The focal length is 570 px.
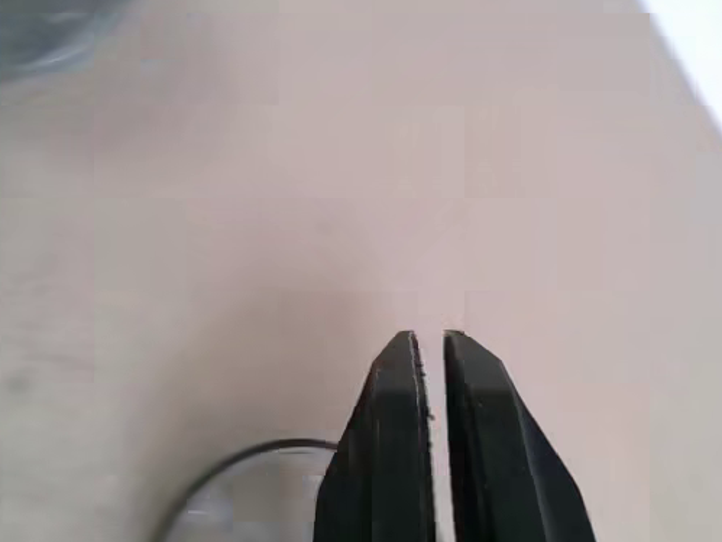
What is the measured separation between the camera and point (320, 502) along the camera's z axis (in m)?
0.069

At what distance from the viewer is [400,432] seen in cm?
7.4

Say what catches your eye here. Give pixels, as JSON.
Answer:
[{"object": "lid", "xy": [220, 528]}]

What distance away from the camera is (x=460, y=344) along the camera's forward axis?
92 millimetres

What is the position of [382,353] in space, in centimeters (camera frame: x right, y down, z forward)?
(0.4, 1.3, 9.4)

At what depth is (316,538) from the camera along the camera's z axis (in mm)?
66

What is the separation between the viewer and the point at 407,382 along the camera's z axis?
0.272 feet

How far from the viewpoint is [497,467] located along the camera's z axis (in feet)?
0.227

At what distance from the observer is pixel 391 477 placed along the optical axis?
6.8cm

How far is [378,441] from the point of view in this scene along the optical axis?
73mm
